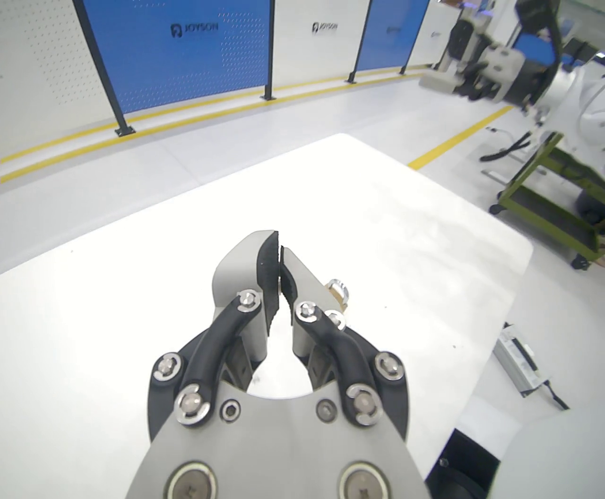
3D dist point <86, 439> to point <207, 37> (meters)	2.44
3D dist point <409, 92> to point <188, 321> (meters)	4.01
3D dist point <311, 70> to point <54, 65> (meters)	2.38
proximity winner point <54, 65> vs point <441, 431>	point <441, 431>
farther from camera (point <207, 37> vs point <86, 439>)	point <207, 37>
